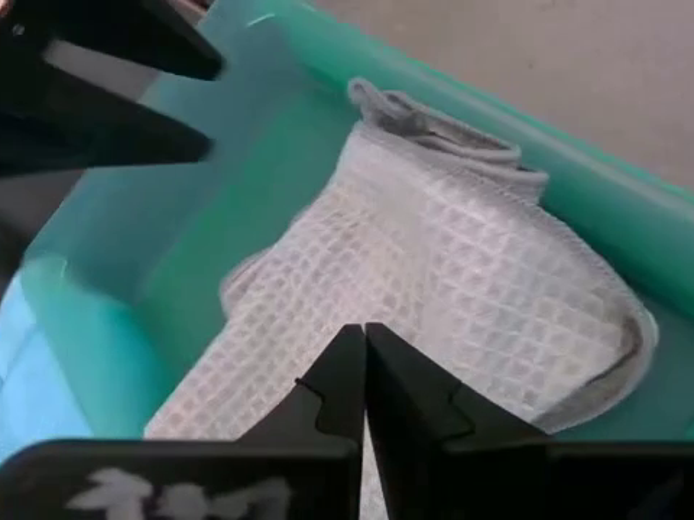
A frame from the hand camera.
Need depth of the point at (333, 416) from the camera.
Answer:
Roughly 6.3 centimeters
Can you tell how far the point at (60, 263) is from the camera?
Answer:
Roughly 23.7 centimeters
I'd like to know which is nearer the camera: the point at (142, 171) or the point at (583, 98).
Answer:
The point at (142, 171)
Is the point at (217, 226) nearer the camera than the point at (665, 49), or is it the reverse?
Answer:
The point at (217, 226)
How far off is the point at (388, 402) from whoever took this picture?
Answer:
Roughly 8.0 centimeters
